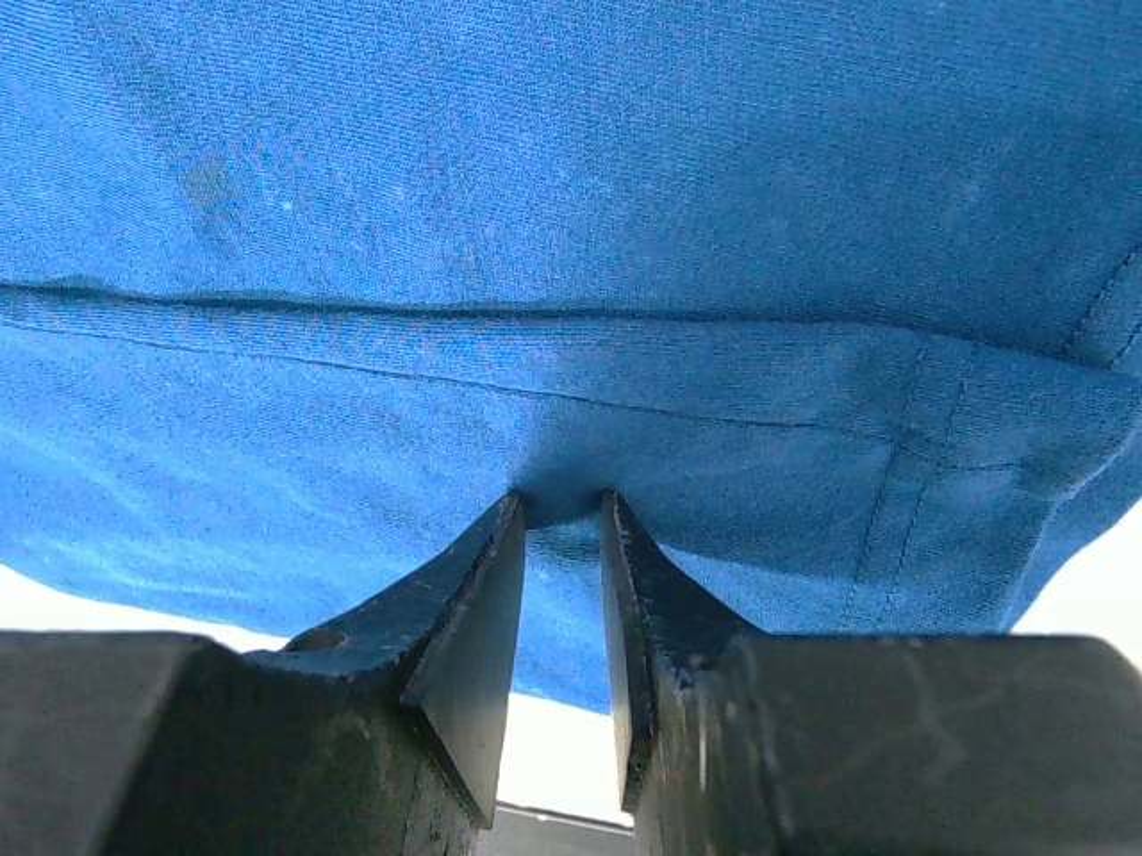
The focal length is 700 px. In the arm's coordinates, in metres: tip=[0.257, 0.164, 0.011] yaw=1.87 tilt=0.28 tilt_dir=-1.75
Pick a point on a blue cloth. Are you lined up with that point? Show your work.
Blue cloth: at (782, 271)
Where the gripper would land: (560, 511)
Offset right in the image ≈ 0.036 m
Offset up in the image ≈ 0.061 m
Image right, in the arm's axes = (cos(yaw), sin(yaw)) = (cos(1.87), sin(1.87)) = (-0.295, 0.956)
Image up, in the arm's axes = (-sin(yaw), cos(yaw)) = (-0.956, -0.295)
Move = offset right × image right + offset up × image up = 0.036 × (-0.295, 0.956) + 0.061 × (-0.956, -0.295) = (-0.069, 0.016) m
New position = tip + move = (0.257, 0.164) + (-0.069, 0.016) = (0.188, 0.180) m
Length of the move = √((-0.069)² + 0.016²) = 0.071 m
Lined up (within 0.02 m)? 0.071 ≥ 0.02, so no
